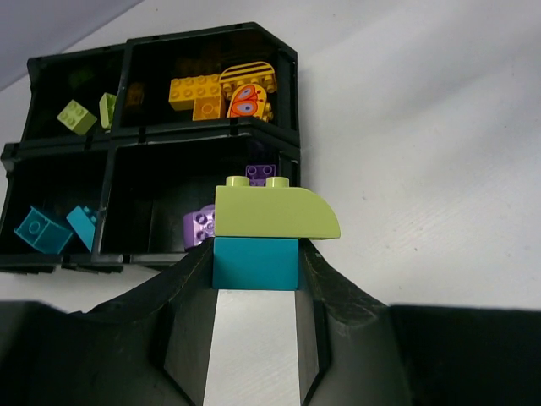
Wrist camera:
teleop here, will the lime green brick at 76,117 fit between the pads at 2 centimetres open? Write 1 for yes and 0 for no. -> 0
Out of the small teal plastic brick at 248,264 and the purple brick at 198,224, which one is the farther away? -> the purple brick
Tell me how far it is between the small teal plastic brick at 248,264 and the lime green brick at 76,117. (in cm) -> 40 centimetres
